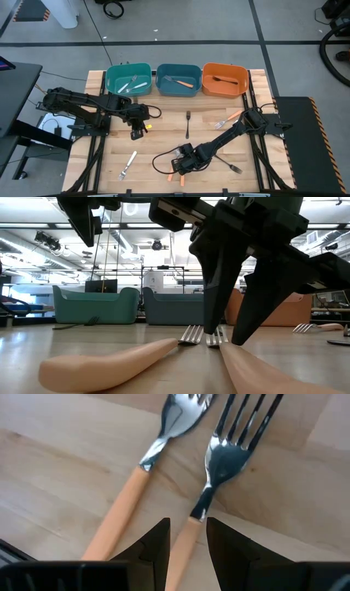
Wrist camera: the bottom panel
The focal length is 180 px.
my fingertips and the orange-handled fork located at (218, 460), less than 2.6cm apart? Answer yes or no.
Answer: No
